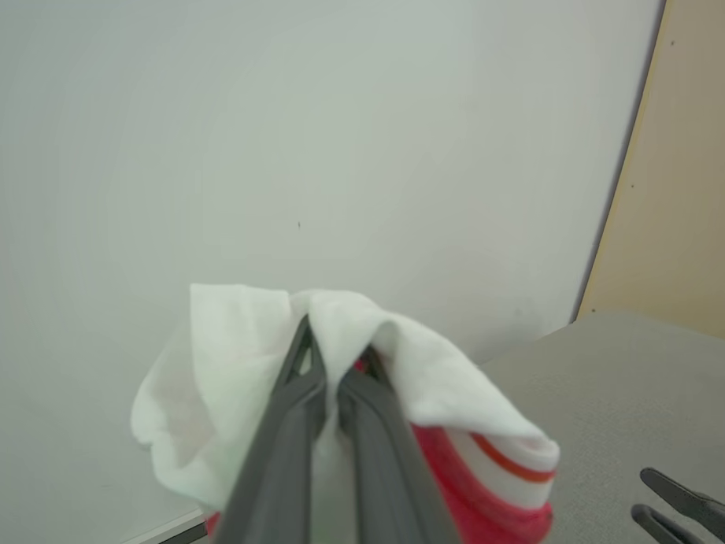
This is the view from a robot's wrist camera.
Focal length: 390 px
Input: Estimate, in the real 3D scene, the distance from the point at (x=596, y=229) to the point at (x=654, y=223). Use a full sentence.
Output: A straight line from the point at (x=596, y=229) to the point at (x=654, y=223) would be 340 mm long.
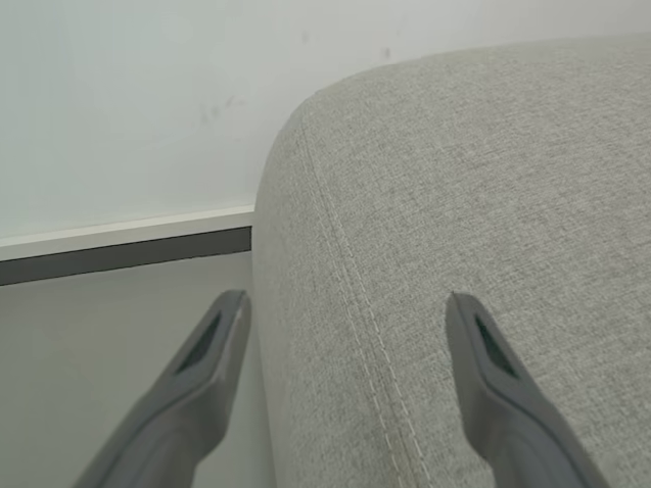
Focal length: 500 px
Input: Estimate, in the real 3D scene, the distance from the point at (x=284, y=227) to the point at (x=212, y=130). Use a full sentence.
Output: A straight line from the point at (x=284, y=227) to the point at (x=212, y=130) would be 356 mm long.
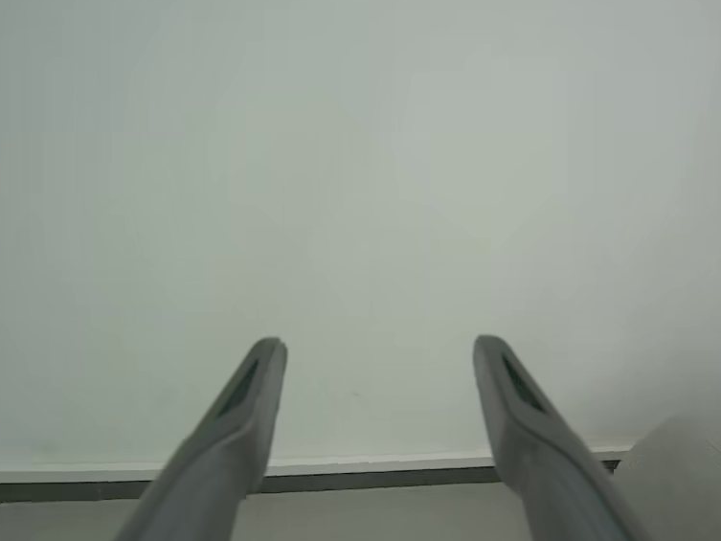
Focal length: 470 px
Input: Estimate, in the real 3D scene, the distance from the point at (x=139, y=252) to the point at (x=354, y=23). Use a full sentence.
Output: A straight line from the point at (x=139, y=252) to the point at (x=354, y=23) would be 364 mm long.
